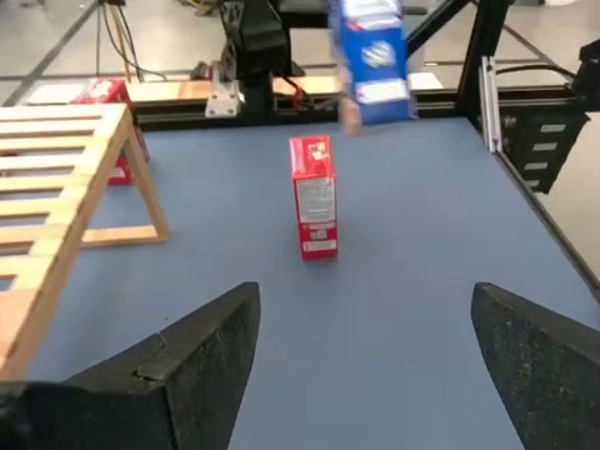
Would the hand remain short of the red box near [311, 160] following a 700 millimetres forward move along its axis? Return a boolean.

False

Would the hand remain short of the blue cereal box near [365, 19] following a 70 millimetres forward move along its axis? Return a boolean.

True

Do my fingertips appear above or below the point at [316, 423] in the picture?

Above

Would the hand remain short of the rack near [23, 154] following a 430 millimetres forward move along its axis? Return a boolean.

False

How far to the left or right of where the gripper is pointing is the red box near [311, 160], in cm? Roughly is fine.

3 left

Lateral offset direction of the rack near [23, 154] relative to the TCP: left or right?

left

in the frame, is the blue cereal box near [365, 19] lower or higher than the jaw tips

Higher

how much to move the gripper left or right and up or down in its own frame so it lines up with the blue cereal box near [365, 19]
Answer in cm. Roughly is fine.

1 right, 9 up

